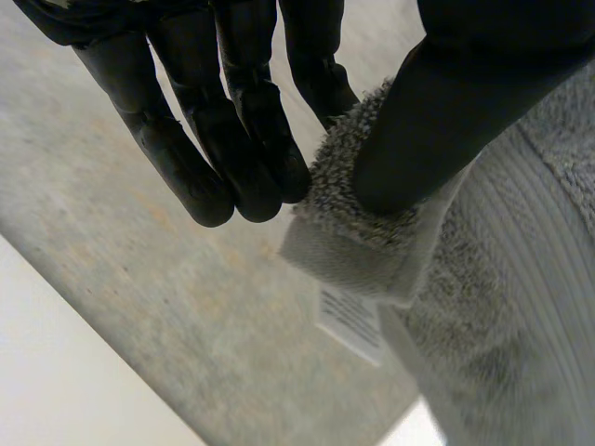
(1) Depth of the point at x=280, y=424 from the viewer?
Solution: 26.0 in
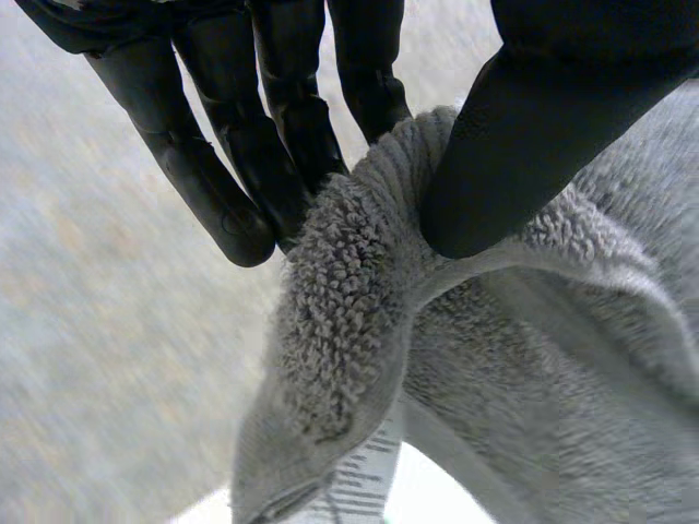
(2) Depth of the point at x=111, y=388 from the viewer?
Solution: 23.9 in
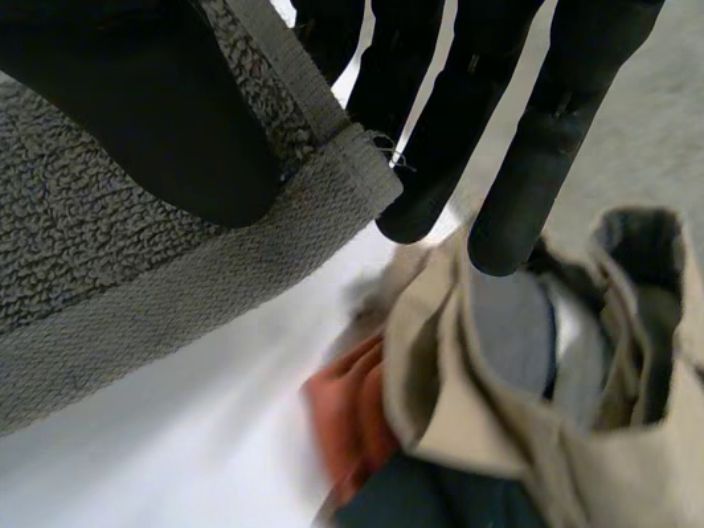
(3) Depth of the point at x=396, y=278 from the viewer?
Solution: 10.9 in
